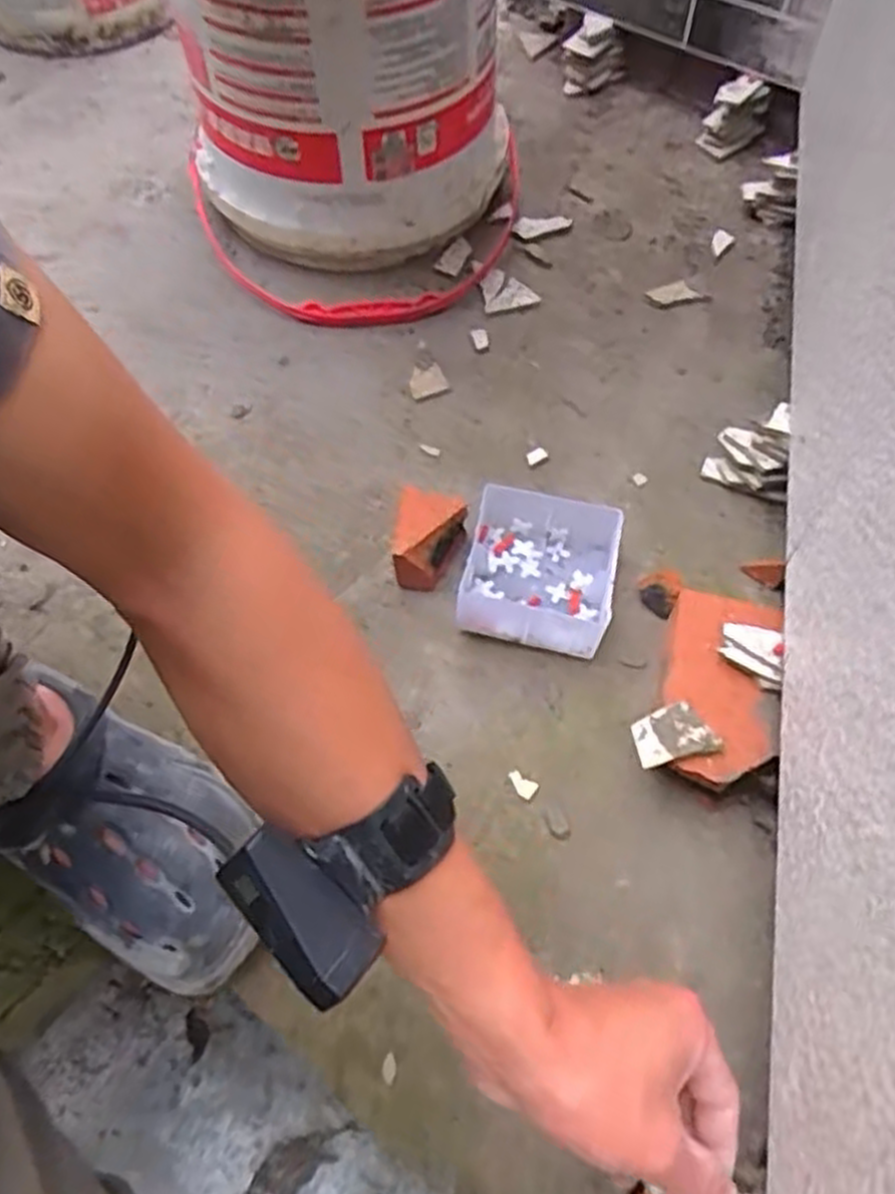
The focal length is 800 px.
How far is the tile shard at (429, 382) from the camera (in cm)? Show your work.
Endpoints: (408, 391), (446, 378)
Physical size: about 3.6 cm
Apparent size = sqrt((446 - 408)^2 + (391 - 378)^2) = 40 px
Distance = focal length * physical size / apparent size = 800 * 3.6 / 40 = 72.0 cm
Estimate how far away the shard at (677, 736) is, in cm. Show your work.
Endpoints: (638, 759), (720, 738)
Physical size: about 5.5 cm
Apparent size = sqrt((720 - 638)^2 + (759 - 738)^2) = 85 px
Distance = focal length * physical size / apparent size = 800 * 5.5 / 85 = 51.8 cm
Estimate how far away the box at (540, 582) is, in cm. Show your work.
Endpoints: (465, 561), (614, 593)
Physical size: about 11.6 cm
Apparent size = sqrt((614 - 465)^2 + (593 - 561)^2) = 152 px
Distance = focal length * physical size / apparent size = 800 * 11.6 / 152 = 61.1 cm
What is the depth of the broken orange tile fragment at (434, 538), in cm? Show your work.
Endpoints: (435, 491), (416, 591)
Physical size: about 7.9 cm
Apparent size = sqrt((435 - 416)^2 + (591 - 491)^2) = 102 px
Distance = focal length * physical size / apparent size = 800 * 7.9 / 102 = 62.0 cm
